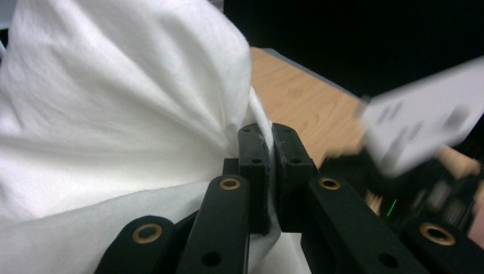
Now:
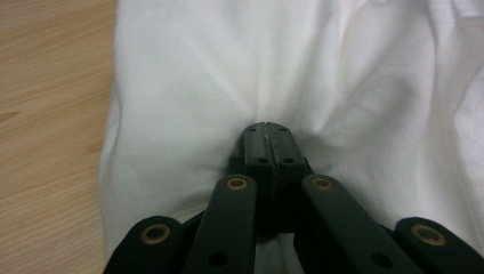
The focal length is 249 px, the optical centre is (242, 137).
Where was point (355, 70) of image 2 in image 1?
hidden
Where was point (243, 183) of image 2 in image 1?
on the gripper
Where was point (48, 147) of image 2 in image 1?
out of view
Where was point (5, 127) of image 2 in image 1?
out of view
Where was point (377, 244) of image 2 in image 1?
on the gripper
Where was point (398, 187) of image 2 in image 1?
out of view
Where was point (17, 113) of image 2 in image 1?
out of view
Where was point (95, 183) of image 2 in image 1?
out of view
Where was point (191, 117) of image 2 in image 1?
out of view
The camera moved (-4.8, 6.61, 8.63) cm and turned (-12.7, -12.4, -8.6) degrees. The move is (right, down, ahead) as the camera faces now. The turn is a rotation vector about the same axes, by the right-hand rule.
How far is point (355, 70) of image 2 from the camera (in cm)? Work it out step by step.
In image 1: hidden, so can't triangulate
Depth by eye ≈ 16.4 cm
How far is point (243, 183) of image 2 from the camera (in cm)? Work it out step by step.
In image 1: it moves with the camera, so can't triangulate
Depth by eye ≈ 7.4 cm
